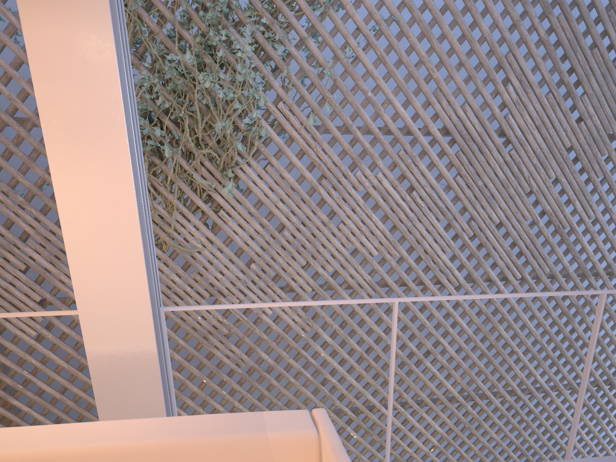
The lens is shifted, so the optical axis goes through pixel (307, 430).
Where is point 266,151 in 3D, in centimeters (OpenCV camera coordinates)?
(-20, -135, 240)

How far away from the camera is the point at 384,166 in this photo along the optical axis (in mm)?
2565

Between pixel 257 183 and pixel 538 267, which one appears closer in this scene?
pixel 257 183

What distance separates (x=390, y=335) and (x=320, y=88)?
218cm

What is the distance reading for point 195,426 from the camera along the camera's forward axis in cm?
84

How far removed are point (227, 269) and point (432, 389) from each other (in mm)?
1460

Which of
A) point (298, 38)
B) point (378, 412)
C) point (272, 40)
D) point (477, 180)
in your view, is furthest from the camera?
point (378, 412)

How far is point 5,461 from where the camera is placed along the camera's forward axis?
75 centimetres

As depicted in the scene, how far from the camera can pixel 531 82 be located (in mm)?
2596

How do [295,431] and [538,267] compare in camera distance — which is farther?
[538,267]

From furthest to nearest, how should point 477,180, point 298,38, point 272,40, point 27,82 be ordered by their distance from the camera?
point 298,38 > point 477,180 > point 272,40 > point 27,82

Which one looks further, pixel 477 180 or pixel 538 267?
pixel 538 267

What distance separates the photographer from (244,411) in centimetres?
288

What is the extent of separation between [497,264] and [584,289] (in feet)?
2.21

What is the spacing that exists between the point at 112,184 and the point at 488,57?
2515 millimetres

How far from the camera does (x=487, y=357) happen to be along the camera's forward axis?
3.17m

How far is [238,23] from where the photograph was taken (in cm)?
223

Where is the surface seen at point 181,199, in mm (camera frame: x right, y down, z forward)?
(-617, -1123, 2410)

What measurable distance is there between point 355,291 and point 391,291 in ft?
0.73

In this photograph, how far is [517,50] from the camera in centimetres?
251

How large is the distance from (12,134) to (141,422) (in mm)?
3597

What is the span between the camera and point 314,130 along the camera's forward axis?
7.94ft

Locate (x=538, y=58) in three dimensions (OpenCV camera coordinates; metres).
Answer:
(1.19, -1.92, 2.55)
